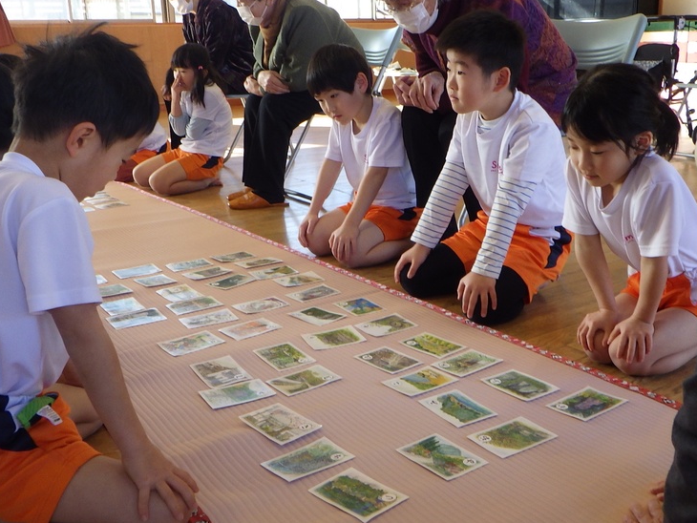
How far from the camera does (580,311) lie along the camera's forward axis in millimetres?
2132

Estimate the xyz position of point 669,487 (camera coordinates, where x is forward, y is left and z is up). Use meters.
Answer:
(0.94, -0.42, -0.29)

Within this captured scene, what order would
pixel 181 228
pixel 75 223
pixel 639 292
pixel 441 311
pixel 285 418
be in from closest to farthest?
1. pixel 75 223
2. pixel 285 418
3. pixel 639 292
4. pixel 441 311
5. pixel 181 228

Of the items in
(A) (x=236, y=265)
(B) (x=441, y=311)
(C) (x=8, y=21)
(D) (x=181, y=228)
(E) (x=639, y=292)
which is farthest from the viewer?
(C) (x=8, y=21)

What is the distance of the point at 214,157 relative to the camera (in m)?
4.02

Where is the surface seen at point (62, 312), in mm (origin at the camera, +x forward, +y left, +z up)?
(1027, 396, -71)

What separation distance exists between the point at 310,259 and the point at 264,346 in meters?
0.82

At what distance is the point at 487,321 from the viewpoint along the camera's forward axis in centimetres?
200

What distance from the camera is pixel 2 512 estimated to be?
1.10 metres

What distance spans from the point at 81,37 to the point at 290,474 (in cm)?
80

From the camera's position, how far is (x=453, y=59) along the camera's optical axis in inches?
81.9

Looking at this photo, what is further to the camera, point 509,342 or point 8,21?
point 8,21

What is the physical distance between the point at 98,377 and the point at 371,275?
4.97ft

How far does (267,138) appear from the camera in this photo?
3.55m

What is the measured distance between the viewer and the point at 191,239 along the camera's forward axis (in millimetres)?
2995

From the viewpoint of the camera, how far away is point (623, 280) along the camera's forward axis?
94.6 inches

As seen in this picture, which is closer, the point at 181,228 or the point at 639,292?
the point at 639,292

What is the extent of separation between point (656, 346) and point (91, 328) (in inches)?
48.2

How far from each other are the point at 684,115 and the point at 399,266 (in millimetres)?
5224

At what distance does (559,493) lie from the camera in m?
1.23

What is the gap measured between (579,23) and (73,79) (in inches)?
114

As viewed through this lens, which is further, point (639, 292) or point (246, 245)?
point (246, 245)

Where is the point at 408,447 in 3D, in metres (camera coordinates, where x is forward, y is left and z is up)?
(1.38, -0.11, -0.35)
